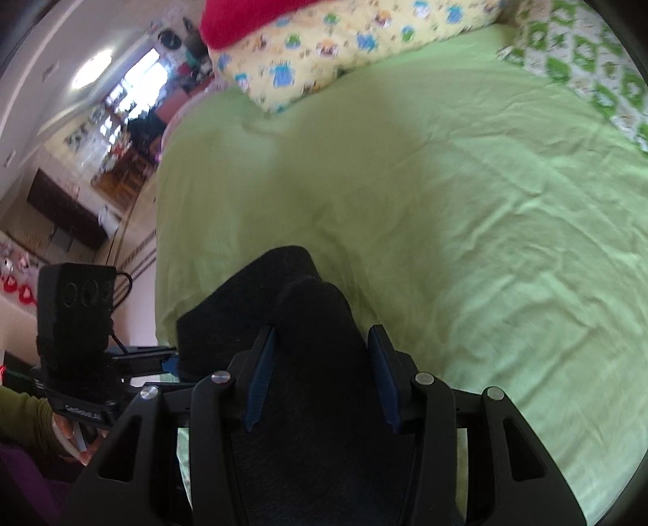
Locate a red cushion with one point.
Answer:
(251,15)

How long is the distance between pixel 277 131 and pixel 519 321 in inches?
12.73

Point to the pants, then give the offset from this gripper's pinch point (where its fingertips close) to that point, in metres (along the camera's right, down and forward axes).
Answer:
[292,291], offset (-0.016, -0.024, -0.004)

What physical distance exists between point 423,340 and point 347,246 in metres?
0.081

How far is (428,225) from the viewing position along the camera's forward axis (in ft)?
0.497

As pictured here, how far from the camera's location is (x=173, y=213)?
0.308 meters

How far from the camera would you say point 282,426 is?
108mm

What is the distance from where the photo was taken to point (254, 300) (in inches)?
5.37

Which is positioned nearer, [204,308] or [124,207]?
[204,308]

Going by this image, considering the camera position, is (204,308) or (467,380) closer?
(467,380)

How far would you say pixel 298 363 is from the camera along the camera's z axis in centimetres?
11.1

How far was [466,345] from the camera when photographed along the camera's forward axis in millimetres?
114

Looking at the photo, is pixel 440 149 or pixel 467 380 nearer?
pixel 467 380

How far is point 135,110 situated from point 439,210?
4.386 metres

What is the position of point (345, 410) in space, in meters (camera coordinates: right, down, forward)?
(0.011, 0.067, 0.102)

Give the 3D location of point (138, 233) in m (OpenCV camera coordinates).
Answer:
(-2.170, -0.385, 2.340)

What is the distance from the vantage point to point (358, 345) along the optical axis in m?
0.113

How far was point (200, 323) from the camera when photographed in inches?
5.80

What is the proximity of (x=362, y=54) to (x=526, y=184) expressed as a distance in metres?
0.290
